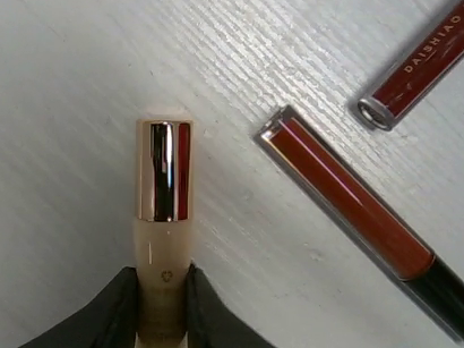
Length of the gold cap at <162, 141>? I need it in cm. No need to be exact. Answer in a sentence. It measures roughly 3 cm.
the depth at the gold cap at <162, 141>? I need it in cm. No need to be exact. Answer in a sentence. It's roughly 13 cm from the lens.
